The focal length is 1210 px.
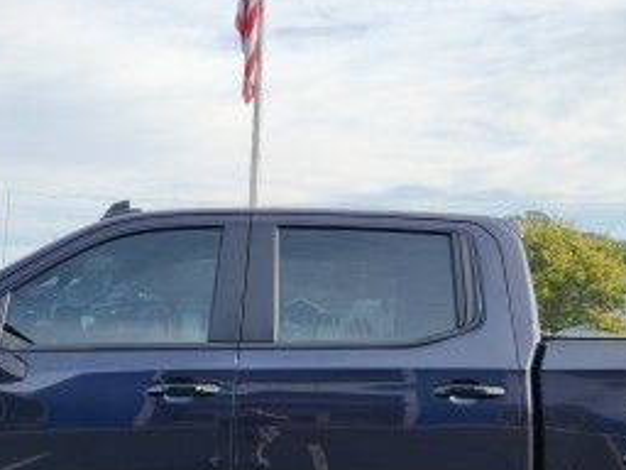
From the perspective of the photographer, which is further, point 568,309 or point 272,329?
point 568,309

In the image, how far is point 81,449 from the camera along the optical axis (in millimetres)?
4300

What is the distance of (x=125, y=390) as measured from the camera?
4331mm

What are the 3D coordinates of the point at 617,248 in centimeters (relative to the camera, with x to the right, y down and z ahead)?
(1486, 66, 5958)

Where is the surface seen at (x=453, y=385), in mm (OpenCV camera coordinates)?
(501, 538, 4353)

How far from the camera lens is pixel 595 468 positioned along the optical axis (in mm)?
4358

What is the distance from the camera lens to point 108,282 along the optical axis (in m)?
4.55

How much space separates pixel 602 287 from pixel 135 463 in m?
52.8

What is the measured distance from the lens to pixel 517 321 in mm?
4507

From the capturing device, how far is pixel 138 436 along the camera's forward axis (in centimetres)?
431

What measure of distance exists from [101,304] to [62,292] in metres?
0.16

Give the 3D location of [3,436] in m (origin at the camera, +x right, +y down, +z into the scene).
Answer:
(-1.10, 0.72, 4.31)

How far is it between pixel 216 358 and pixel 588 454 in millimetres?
1372

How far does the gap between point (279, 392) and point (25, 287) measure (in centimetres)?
103

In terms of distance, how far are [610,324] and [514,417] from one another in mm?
54398

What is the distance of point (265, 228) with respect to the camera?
15.3ft

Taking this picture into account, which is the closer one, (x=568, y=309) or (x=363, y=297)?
(x=363, y=297)

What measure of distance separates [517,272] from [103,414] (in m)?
1.63

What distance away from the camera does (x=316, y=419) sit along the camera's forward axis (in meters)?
4.32

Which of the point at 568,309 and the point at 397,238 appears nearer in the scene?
the point at 397,238

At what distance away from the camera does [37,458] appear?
14.1ft
